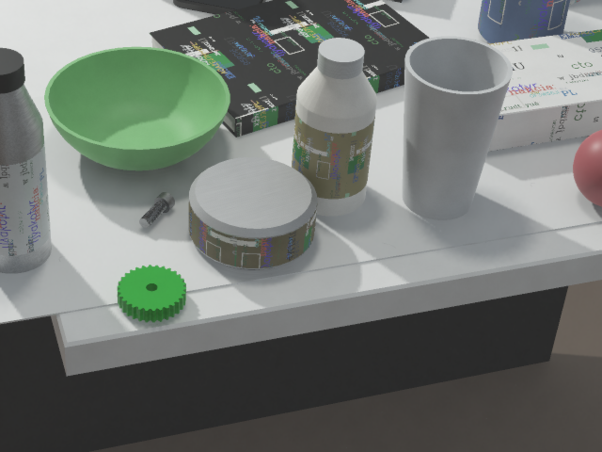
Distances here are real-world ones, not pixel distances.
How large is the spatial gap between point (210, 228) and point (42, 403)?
3.376 ft

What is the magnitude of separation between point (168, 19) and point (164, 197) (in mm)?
259

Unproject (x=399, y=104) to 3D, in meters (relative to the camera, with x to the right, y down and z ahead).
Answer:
(0.076, -0.094, 1.035)

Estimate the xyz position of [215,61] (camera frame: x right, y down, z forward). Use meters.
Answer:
(-0.066, -0.127, 1.036)

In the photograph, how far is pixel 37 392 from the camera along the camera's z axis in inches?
70.80

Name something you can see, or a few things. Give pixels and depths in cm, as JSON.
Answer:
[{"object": "gear", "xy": [151, 293], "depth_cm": 83.4}, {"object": "bottle", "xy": [336, 127], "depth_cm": 87.6}]

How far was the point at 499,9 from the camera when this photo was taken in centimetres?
108.3

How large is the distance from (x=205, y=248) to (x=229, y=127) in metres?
0.152

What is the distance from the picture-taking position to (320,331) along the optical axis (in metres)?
1.900

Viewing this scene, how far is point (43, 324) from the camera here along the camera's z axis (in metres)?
1.726

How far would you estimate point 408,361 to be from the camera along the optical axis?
200.1 cm

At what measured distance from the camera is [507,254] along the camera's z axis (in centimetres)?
90.5

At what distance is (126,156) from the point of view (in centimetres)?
90.2

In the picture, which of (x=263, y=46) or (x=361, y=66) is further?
(x=263, y=46)

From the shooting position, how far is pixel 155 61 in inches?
39.29

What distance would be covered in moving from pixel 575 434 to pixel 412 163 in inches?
46.79

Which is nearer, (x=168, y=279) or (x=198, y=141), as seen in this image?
(x=168, y=279)

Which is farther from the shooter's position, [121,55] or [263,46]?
[263,46]
